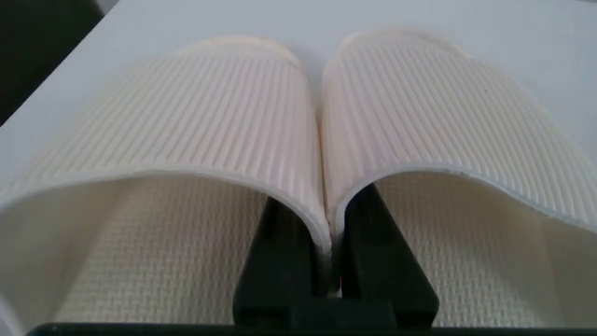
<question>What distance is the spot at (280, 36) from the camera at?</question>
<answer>Approximately 32.5 centimetres.</answer>
